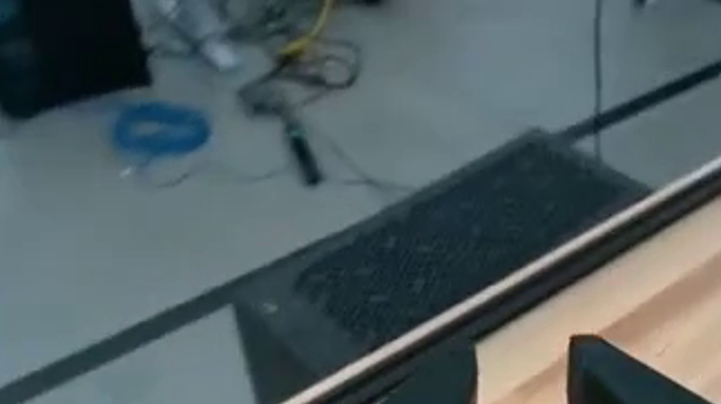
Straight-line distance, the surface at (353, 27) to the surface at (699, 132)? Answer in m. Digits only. 1.346
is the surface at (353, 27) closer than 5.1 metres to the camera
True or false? True.
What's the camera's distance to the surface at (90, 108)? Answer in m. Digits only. 2.469
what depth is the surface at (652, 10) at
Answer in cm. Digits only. 292.4
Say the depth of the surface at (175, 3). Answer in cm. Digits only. 276.6
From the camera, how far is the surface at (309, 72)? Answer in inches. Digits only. 101.4
